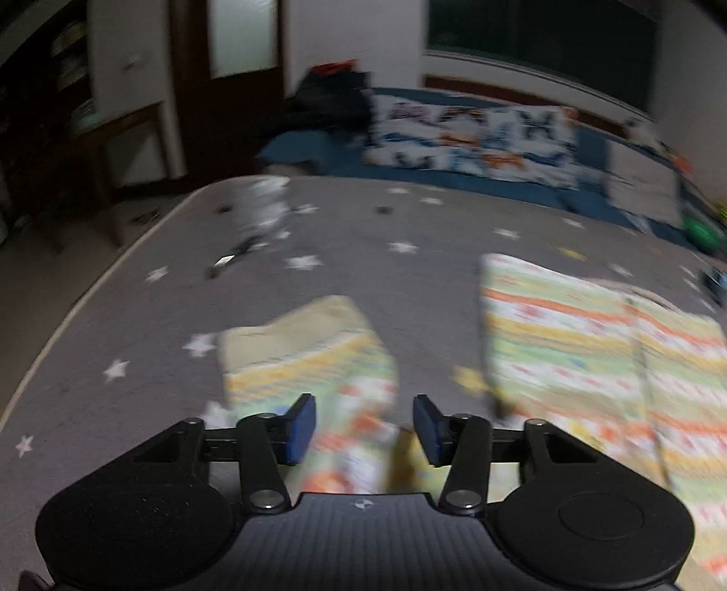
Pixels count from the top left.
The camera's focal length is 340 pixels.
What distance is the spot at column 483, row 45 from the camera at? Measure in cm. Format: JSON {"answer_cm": 178.5}
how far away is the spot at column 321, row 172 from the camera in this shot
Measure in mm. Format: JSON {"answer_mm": 1187}
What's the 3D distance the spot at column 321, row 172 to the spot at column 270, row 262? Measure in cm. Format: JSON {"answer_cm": 101.3}
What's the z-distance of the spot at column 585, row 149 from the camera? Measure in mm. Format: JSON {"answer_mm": 1481}
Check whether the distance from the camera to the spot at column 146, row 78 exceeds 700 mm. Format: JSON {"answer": true}
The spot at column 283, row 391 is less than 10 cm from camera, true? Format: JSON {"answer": false}
